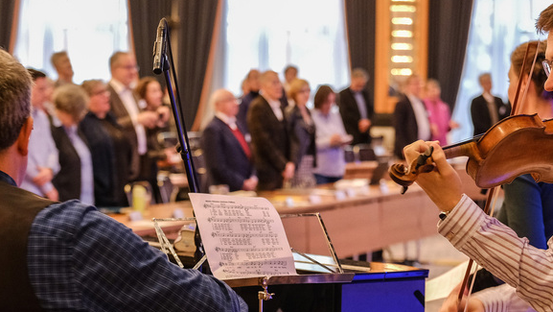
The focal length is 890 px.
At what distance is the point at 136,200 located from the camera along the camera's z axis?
187 inches

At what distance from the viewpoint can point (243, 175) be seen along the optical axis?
660 centimetres

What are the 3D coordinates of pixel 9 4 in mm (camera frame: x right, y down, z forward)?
(-3799, -2151, 12586)

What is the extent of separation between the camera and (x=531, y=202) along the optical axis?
2.46m

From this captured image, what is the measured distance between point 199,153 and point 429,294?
5733 millimetres

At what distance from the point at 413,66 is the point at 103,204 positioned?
684 centimetres

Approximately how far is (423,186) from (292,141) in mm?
6031

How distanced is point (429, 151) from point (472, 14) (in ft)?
36.4

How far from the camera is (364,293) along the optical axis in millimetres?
2236

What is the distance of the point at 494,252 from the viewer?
140cm

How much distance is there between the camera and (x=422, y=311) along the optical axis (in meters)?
2.34

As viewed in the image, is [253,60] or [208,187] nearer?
[208,187]

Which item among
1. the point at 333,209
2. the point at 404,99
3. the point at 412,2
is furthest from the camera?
the point at 412,2

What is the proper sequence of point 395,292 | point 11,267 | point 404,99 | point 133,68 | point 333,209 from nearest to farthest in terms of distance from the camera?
point 11,267, point 395,292, point 333,209, point 133,68, point 404,99

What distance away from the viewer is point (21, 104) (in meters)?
1.46

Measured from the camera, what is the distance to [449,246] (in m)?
8.38

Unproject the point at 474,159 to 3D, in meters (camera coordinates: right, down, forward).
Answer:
(0.33, 0.01, 1.47)

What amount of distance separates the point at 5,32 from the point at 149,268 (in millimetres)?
11931

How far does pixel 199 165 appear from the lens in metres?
6.94

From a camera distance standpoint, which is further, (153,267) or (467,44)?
(467,44)

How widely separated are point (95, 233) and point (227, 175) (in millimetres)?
5127

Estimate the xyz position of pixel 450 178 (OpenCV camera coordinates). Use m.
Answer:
(0.28, 0.04, 1.42)

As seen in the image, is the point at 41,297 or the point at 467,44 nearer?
the point at 41,297
